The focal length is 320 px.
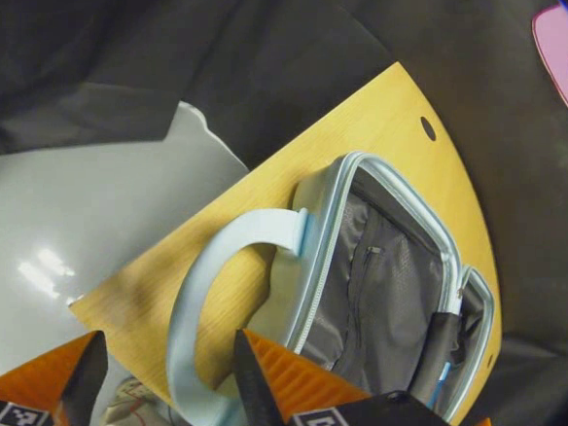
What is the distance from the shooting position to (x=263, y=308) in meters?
0.18

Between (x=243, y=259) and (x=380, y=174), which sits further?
(x=380, y=174)

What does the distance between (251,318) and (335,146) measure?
20.3 centimetres

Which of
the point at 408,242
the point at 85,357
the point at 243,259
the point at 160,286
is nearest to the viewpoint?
the point at 85,357

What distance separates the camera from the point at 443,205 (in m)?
0.49

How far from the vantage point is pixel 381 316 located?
23.4 centimetres

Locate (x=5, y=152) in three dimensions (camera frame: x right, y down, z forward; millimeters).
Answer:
(-652, -177, 510)

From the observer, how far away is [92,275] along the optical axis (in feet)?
2.10

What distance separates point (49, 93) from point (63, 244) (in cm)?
41.7

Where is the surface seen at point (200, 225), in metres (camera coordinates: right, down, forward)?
(-0.051, 0.009, 0.185)

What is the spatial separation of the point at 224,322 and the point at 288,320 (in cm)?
5.1

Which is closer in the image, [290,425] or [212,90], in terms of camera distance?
[290,425]

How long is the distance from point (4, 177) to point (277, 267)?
0.76 metres

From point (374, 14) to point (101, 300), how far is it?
0.76 meters

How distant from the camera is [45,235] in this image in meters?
0.58

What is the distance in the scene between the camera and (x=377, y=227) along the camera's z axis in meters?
0.25

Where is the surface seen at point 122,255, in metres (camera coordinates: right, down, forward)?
(-0.404, 0.126, 0.702)

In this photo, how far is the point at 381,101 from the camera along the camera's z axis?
1.413 feet

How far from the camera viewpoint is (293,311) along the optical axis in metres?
0.15

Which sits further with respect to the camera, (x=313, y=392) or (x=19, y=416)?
(x=313, y=392)

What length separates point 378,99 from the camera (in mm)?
426

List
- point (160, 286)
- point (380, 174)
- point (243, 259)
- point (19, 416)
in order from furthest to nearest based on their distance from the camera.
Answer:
point (380, 174) → point (243, 259) → point (160, 286) → point (19, 416)

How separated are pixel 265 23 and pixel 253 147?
0.46 meters
